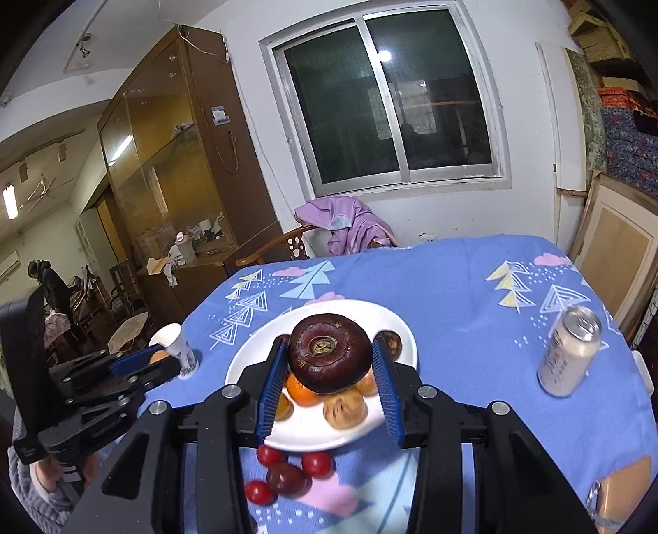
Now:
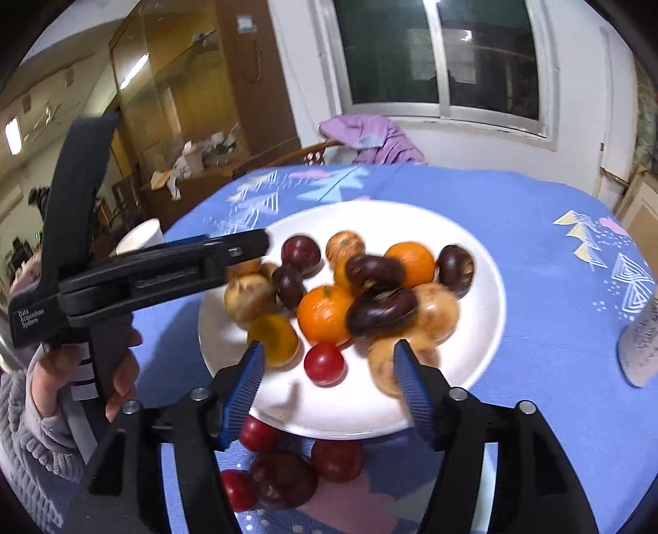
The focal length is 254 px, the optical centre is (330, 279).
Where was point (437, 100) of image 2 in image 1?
[397, 167]
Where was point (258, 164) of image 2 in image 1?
[245, 254]
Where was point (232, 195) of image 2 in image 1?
[228, 294]
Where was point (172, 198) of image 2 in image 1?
[169, 284]
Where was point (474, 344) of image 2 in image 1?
hidden
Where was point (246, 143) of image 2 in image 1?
[232, 232]
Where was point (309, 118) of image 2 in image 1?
[285, 201]
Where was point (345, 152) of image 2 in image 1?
[321, 232]
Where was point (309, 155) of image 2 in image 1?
[289, 241]
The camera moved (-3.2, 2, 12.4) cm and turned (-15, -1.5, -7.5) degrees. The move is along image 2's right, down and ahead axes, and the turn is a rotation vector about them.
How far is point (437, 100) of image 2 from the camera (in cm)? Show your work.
Same point in image 1: (397, 167)
Lens distortion: too large to triangulate
Depth by eye ≈ 96.4 cm
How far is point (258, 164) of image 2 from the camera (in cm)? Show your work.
Same point in image 1: (245, 254)
Lens distortion: too large to triangulate
Depth by eye ≈ 105.5 cm
